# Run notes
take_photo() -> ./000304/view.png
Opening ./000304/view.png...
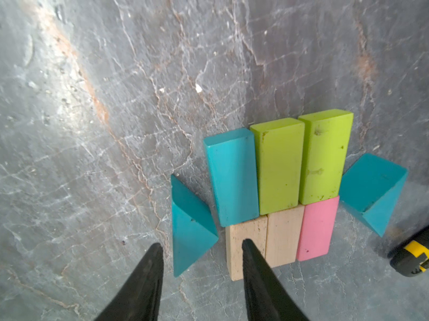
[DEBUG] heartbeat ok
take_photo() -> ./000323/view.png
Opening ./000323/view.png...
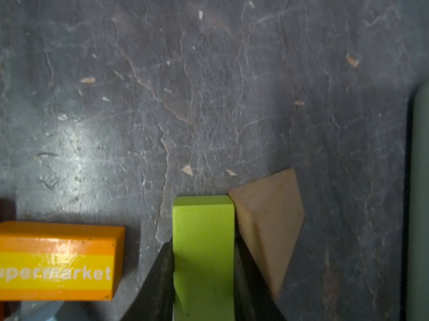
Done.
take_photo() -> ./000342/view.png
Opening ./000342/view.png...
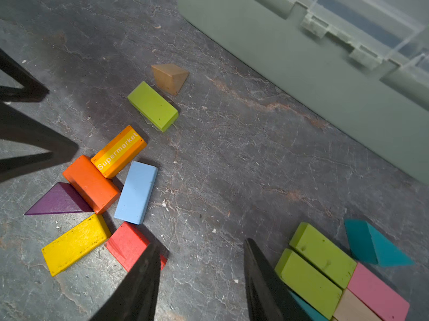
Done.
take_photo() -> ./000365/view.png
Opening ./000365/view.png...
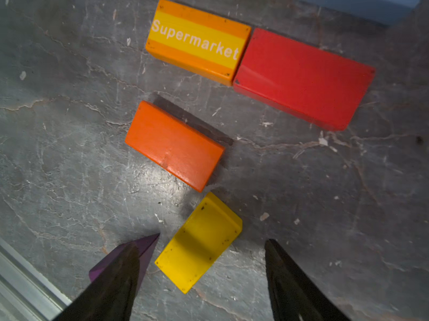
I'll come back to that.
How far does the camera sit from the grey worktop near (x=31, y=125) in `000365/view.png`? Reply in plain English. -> The image puts the grey worktop near (x=31, y=125) in `000365/view.png` at a depth of 5.6 inches.
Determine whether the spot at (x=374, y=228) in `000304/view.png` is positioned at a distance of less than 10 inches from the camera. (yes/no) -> yes
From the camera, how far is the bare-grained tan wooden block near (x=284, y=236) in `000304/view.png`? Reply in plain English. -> The z-distance from the camera to the bare-grained tan wooden block near (x=284, y=236) in `000304/view.png` is 5.9 inches.
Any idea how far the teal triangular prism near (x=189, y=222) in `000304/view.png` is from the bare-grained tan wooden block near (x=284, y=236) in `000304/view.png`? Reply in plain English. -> From the teal triangular prism near (x=189, y=222) in `000304/view.png` to the bare-grained tan wooden block near (x=284, y=236) in `000304/view.png` it is 3.4 inches.
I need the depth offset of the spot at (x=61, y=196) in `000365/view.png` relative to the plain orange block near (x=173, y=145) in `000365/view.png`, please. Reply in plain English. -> Subtracting the depth of the plain orange block near (x=173, y=145) in `000365/view.png` from that of the spot at (x=61, y=196) in `000365/view.png` gives 1.5 inches.
